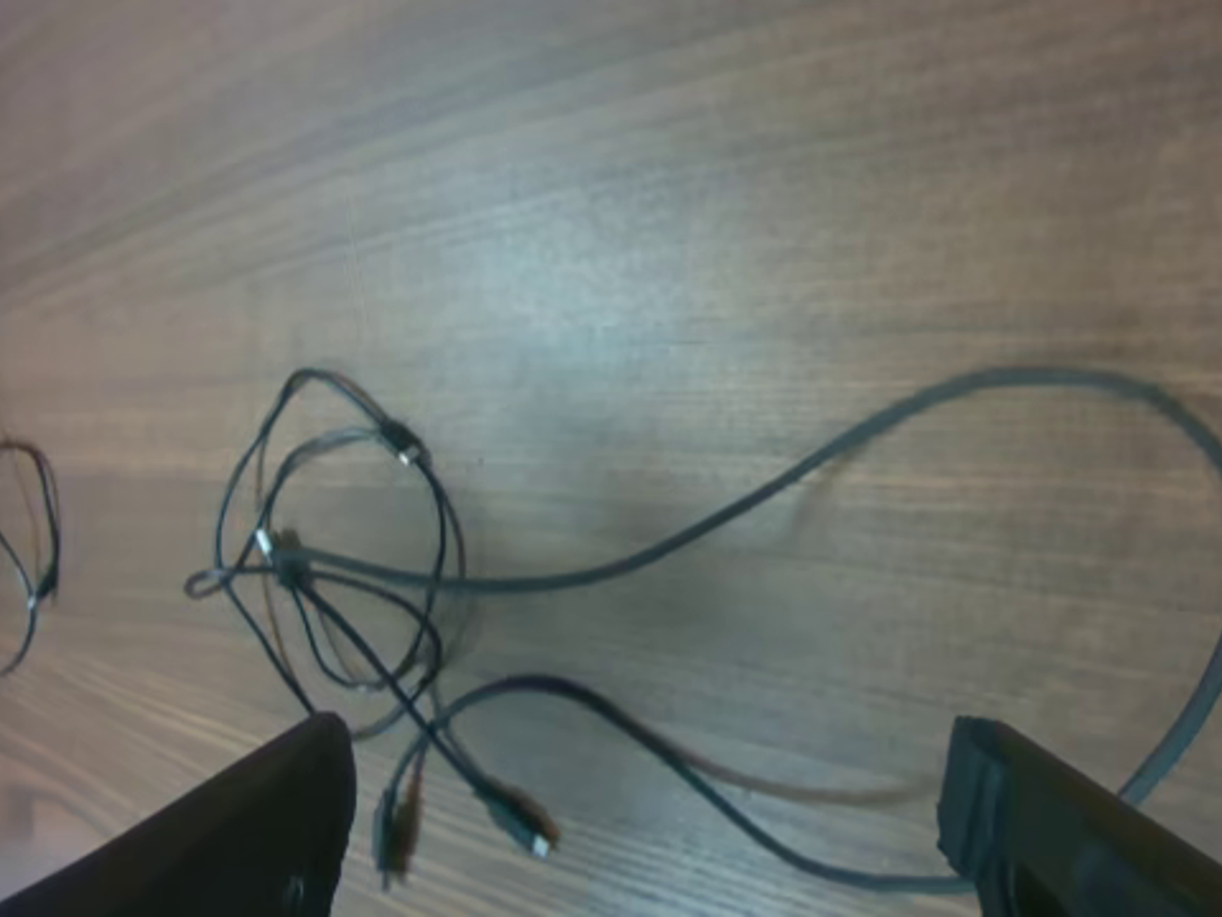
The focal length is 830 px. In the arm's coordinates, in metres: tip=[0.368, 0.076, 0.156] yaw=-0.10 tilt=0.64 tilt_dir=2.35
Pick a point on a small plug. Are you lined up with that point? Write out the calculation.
Small plug: pixel (520, 813)
Spot straight below the gripper: (949, 558)
Offset right in the picture ≈ -0.163 m
Offset up in the picture ≈ -0.118 m
Picture right, in the arm's axes = (cos(yaw), sin(yaw)) = (cos(-0.10), sin(-0.10)) = (0.995, -0.100)
Picture up, in the arm's axes = (-sin(yaw), cos(yaw)) = (0.100, 0.995)
Move = offset right × picture right + offset up × picture up = -0.163 × (0.995, -0.100) + (-0.118) × (0.100, 0.995) = (-0.174, -0.101) m
New position = tip + move = (0.368, 0.076) + (-0.174, -0.101) = (0.194, -0.025) m
Distance to move = √((-0.174)² + (-0.101)²) = 0.201 m
Lined up (within 0.02 m)? 0.201 ≥ 0.02, so no
